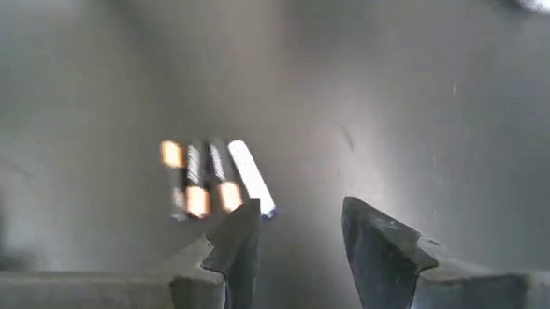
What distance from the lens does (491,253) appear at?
0.159m

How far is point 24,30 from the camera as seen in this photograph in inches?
8.98

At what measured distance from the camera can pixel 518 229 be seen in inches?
6.40

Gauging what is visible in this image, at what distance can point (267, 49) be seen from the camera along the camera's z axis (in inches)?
8.26

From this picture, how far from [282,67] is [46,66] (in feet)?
0.561

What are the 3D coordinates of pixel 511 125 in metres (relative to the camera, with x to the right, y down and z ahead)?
(0.141, -0.017, 0.183)

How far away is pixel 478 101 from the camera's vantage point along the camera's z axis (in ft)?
0.620

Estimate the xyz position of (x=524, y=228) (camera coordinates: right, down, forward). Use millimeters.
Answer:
(133, 39, 163)

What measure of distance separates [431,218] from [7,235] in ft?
0.810

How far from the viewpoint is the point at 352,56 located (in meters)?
0.204

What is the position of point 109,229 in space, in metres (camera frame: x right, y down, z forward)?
(-0.097, 0.044, 0.173)

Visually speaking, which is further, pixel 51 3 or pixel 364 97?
pixel 51 3

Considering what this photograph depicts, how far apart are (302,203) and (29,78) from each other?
21.3 centimetres

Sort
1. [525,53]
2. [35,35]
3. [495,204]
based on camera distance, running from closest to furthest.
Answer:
1. [495,204]
2. [525,53]
3. [35,35]

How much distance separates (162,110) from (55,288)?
6.94 inches

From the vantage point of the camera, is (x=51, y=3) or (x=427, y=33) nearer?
(x=427, y=33)

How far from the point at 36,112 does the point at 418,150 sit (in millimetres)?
251

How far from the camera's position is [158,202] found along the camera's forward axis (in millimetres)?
177

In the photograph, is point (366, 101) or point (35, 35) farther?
point (35, 35)

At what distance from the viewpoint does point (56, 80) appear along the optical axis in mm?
210

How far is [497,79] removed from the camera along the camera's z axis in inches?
7.62

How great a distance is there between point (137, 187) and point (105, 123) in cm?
5.2

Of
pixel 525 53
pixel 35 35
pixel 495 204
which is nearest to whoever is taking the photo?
pixel 495 204
